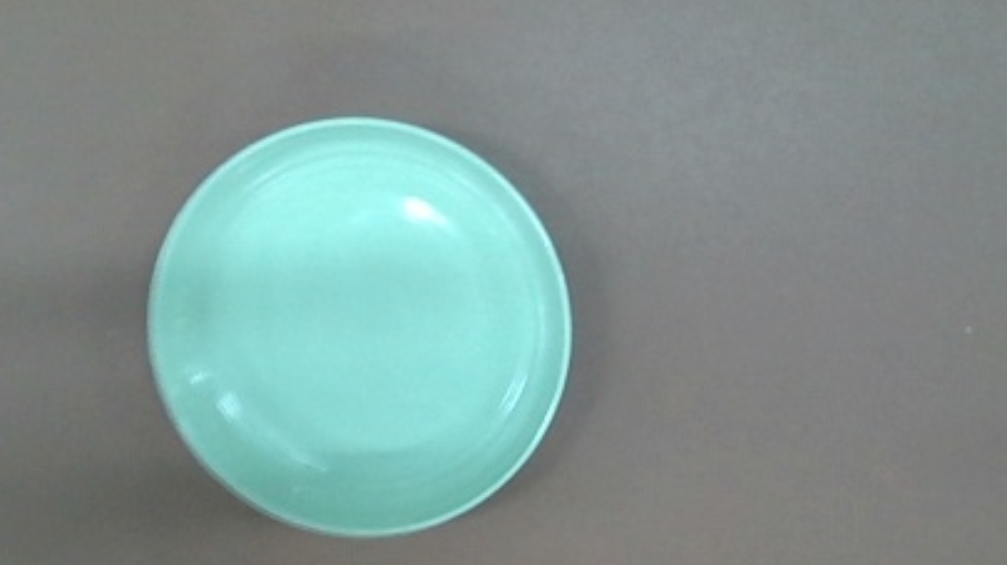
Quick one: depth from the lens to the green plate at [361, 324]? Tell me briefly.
The depth of the green plate at [361, 324] is 47.4 centimetres.
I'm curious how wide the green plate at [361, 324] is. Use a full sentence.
From the image, the width of the green plate at [361, 324] is estimated at 19.9 centimetres.
